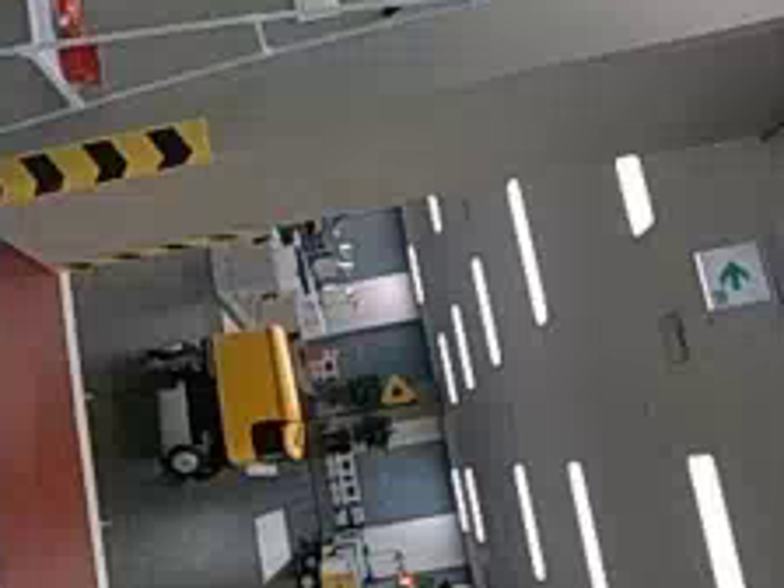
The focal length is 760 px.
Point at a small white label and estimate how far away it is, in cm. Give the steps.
Location: (729, 264)
Edges: (702, 283), (764, 270)
Apparent size = √((764 - 702)² + (283 - 270)²) = 63 px
Actual size ≈ 22.5 cm
Depth = focal length · actual size / apparent size = 760 · 22.5 / 63 = 271.4 cm
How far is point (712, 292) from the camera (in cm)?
283.3
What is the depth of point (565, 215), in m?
5.349
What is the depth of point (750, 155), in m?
2.869
